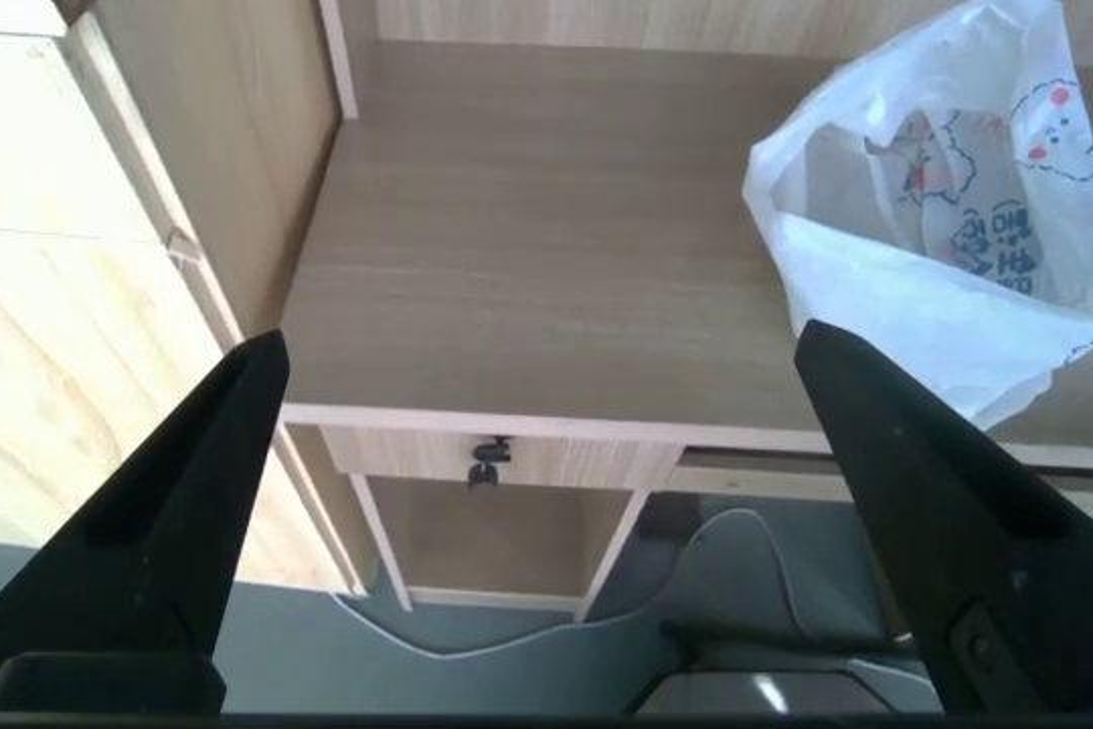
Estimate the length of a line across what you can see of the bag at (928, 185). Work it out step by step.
Physical span: about 28.6 cm
Edges: (885, 44), (1001, 421)
Span in the image = sqrt((1001 - 885)^2 + (421 - 44)^2) = 394 px
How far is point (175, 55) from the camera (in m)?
0.385
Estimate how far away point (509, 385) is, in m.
0.485
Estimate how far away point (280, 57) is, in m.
0.521
